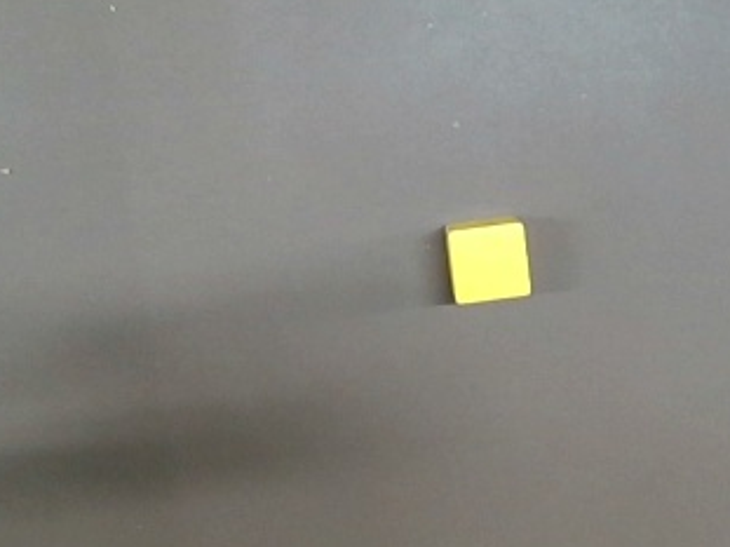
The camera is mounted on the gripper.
[request] Would you say point 400,470 lies more than 80 cm from where the camera is? Answer yes or no.
[reply] No
[request] How far does the camera sit from point 57,512? Give it in cm.
[reply] Approximately 69.0 cm
[request] Would point 151,447 be more than 30 cm from the camera in this shot? Answer yes or no.
[reply] Yes
[request] Measure how far point 151,447 and point 369,503 are from each other. Give it in cm.
[reply] Approximately 16.7 cm
